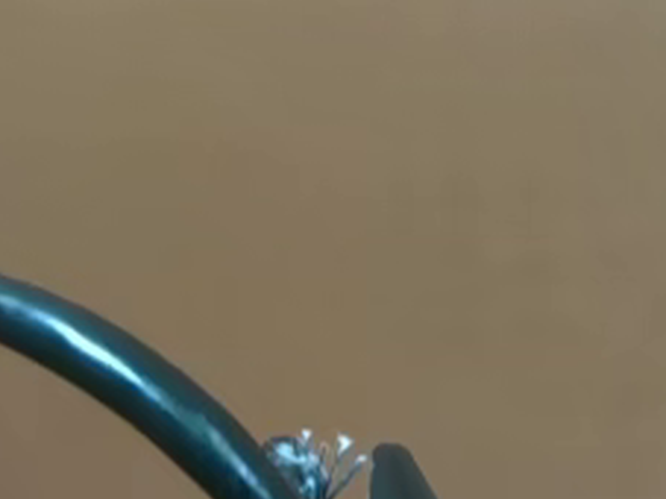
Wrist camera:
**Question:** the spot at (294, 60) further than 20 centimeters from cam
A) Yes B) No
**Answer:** A)

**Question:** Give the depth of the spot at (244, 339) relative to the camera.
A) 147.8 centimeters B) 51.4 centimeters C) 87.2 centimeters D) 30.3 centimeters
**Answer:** B)

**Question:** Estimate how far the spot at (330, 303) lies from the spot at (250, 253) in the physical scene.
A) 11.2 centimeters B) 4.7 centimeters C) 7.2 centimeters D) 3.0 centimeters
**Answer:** B)

